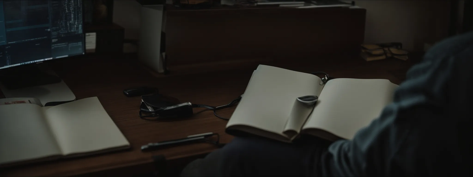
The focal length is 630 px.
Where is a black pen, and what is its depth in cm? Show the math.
Position in the image: (176, 141)
Edge pixels: (141, 148), (214, 134)
Size in the image = √((214 - 141)² + (148 - 134)²) = 74 px
True size ≈ 13.2 cm
Distance = focal length × true size / size in the image = 630 × 13.2 / 74 = 112.4 cm
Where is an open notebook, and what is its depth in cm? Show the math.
Position in the image: (301, 119)
Edge pixels: (235, 109), (391, 100)
Size in the image = √((391 - 235)² + (109 - 100)²) = 156 px
True size ≈ 28.6 cm
Distance = focal length × true size / size in the image = 630 × 28.6 / 156 = 115.5 cm
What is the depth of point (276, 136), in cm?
108.4
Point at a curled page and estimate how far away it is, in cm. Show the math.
Position in the image: (297, 118)
Edge pixels: (288, 137), (304, 104)
Size in the image = √((304 - 288)² + (137 - 104)²) = 37 px
True size ≈ 6.5 cm
Distance = focal length × true size / size in the image = 630 × 6.5 / 37 = 110.7 cm
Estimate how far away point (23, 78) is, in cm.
137.3
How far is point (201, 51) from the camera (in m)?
1.575
